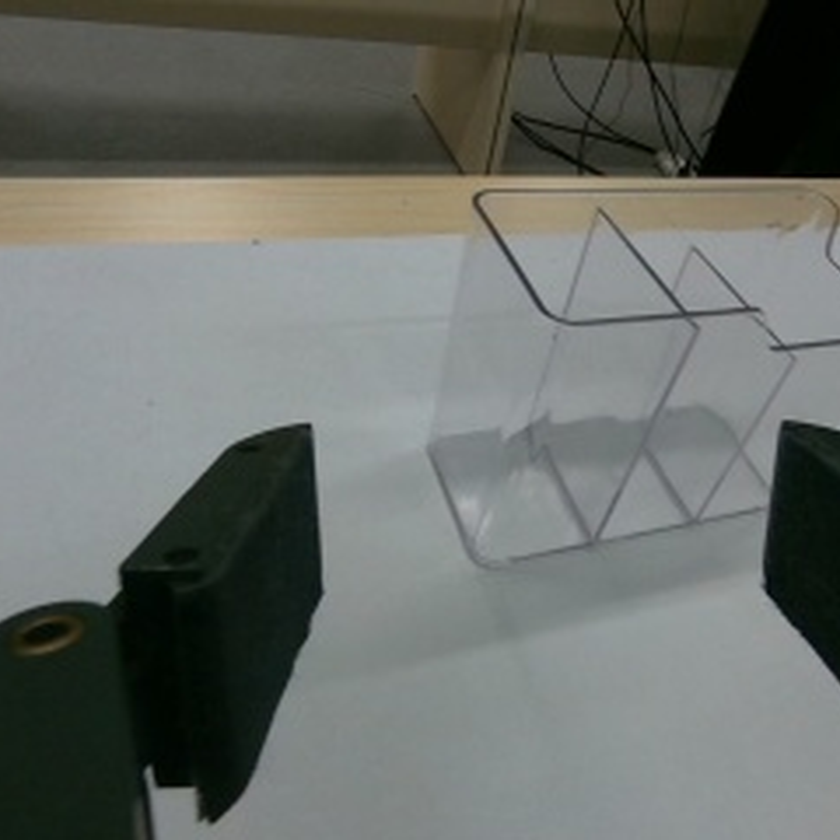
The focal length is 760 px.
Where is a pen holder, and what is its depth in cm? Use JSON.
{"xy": [663, 323], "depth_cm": 18.8}
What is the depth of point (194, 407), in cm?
27.3
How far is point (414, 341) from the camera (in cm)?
32.4
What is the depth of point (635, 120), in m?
2.00
